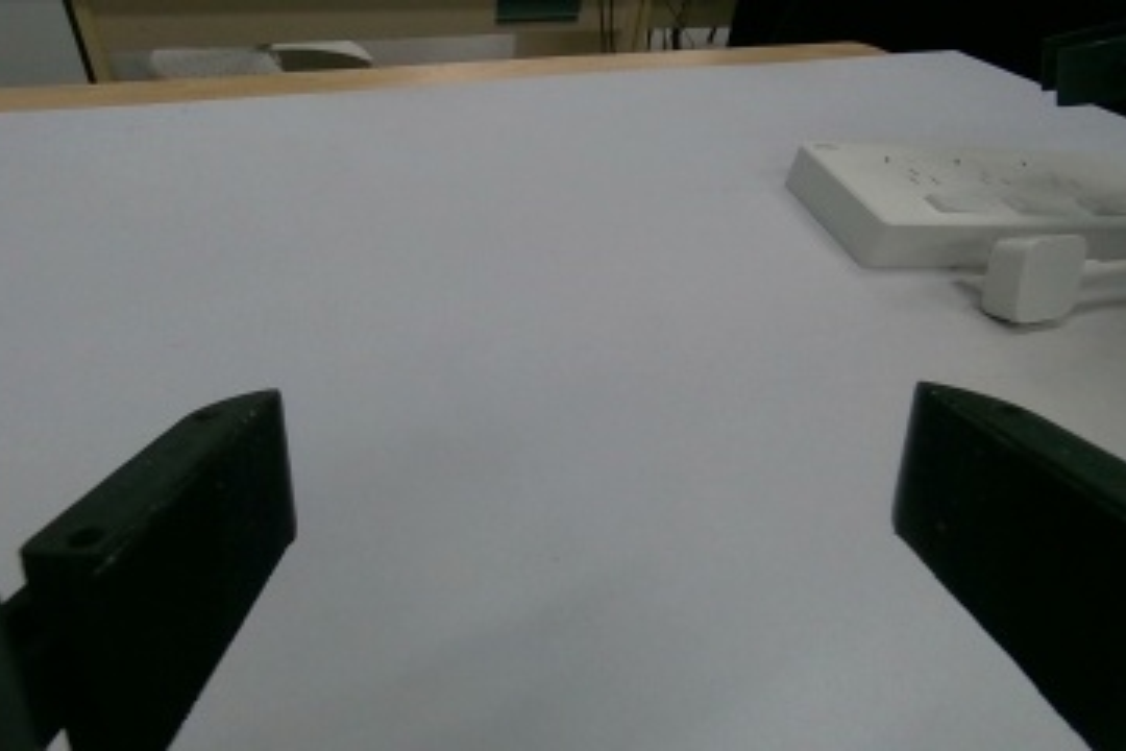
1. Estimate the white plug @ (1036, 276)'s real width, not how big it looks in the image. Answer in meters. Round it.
0.04 m
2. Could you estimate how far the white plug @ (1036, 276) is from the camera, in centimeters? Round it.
28 cm
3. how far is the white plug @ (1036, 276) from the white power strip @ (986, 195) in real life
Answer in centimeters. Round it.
7 cm
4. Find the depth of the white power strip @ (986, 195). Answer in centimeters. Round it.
33 cm
